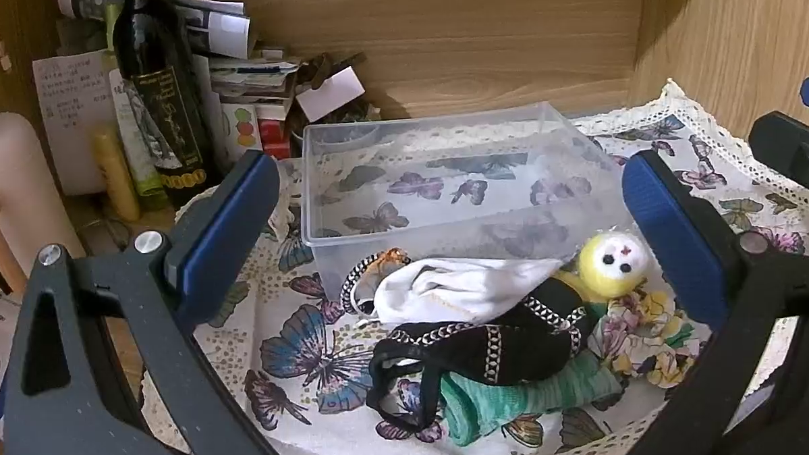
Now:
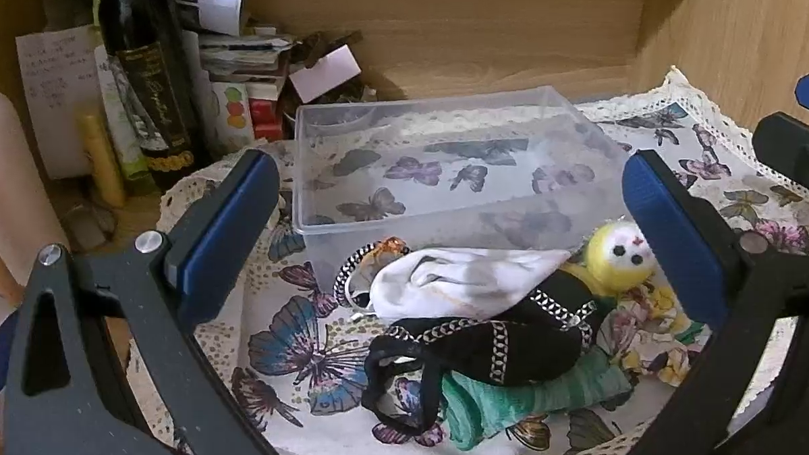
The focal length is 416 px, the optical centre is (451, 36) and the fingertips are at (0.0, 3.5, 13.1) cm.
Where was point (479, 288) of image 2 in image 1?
[476, 295]
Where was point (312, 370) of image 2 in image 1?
[320, 372]
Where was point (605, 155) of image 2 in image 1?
[601, 167]
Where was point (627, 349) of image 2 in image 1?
[618, 352]
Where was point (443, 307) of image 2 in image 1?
[442, 312]
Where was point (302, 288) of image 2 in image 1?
[311, 297]
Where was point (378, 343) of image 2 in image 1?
[381, 347]
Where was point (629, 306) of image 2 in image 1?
[620, 312]
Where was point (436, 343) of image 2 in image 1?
[434, 345]
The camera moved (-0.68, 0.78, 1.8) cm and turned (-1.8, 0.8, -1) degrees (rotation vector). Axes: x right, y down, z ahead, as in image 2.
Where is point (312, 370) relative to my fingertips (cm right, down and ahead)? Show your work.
In image 1: (320, 372)
Lens distortion: too large to triangulate
Depth by eye ≈ 18.0 cm
Right of the camera ≈ -8.4 cm
Down from the camera ≈ 20.1 cm
Offset = (right, down, depth) − fingertips = (-8.4, 20.1, 18.0) − (0.0, 3.5, 13.1) = (-8.4, 16.6, 4.9) cm
Would the fingertips close on that exact spot? no
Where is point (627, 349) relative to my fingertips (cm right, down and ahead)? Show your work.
In image 1: (618, 352)
Lens distortion: too large to triangulate
Depth by eye ≈ 18.3 cm
Right of the camera ≈ 10.8 cm
Down from the camera ≈ 19.1 cm
Offset = (right, down, depth) − fingertips = (10.8, 19.1, 18.3) − (0.0, 3.5, 13.1) = (10.8, 15.6, 5.2) cm
Would the fingertips close on that exact spot? no
